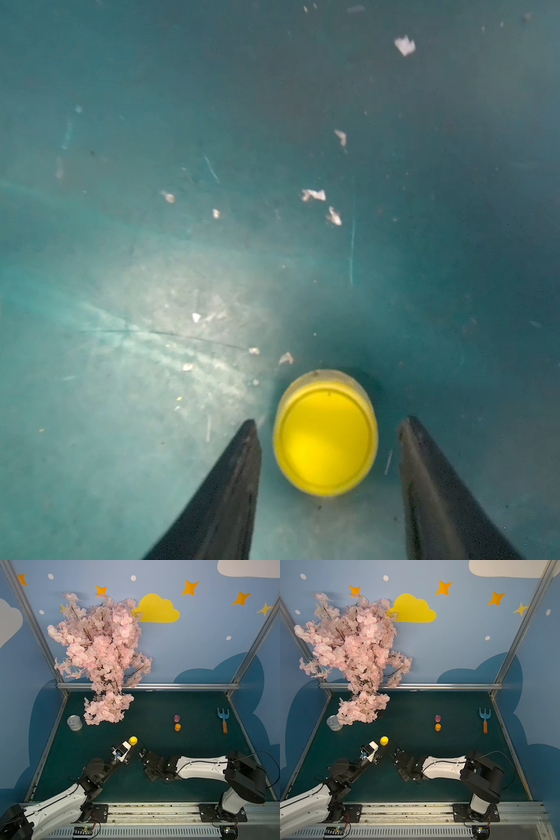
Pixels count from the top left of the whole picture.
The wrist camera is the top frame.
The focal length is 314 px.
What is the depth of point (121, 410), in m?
0.108
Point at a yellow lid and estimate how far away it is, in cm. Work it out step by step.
Location: (324, 433)
Edge pixels: (273, 433), (377, 433)
Apparent span = 377 - 273 = 104 px
Actual span: about 3.2 cm
Distance = focal length * actual span / apparent span = 314 * 3.2 / 104 = 9.7 cm
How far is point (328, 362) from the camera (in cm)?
10.9
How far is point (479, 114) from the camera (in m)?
0.112
